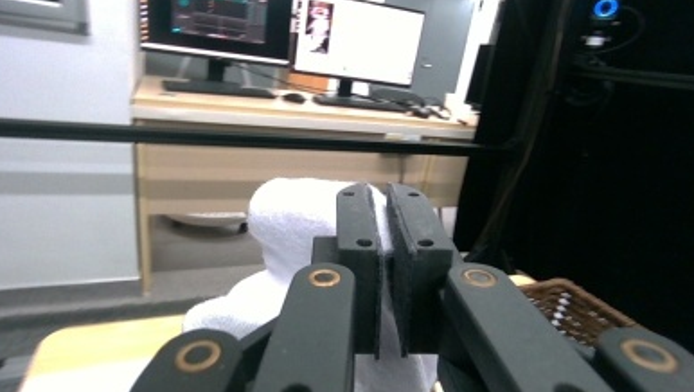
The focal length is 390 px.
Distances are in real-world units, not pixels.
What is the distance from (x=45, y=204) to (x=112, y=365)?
1.10m

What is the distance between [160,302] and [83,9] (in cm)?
100.9

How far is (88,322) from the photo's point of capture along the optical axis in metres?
1.29

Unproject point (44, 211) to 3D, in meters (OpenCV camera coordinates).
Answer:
(-0.985, 0.050, 1.233)

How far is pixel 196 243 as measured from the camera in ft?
6.17

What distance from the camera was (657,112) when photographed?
1.29 m

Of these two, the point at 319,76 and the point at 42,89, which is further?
the point at 319,76

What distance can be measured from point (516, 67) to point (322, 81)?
0.98 metres

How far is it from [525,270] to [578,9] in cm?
105.8

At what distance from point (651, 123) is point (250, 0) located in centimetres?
156.0

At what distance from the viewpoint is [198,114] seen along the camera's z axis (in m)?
1.29

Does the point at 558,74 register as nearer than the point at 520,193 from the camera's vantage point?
Yes

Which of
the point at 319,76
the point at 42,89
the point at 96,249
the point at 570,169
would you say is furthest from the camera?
the point at 319,76

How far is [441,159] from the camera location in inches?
72.73

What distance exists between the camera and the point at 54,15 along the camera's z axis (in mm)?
1094

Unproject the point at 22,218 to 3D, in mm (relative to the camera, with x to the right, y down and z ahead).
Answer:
(-1042, 72, 1214)

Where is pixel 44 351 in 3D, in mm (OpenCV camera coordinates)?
(-339, 174, 425)

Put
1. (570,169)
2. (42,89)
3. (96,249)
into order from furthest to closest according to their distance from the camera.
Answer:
(570,169), (96,249), (42,89)

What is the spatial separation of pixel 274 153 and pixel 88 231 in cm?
69.8

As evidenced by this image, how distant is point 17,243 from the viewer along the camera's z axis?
4.056 feet

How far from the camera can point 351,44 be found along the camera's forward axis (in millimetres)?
1855

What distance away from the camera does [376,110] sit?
1.81m

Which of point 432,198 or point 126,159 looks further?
point 432,198
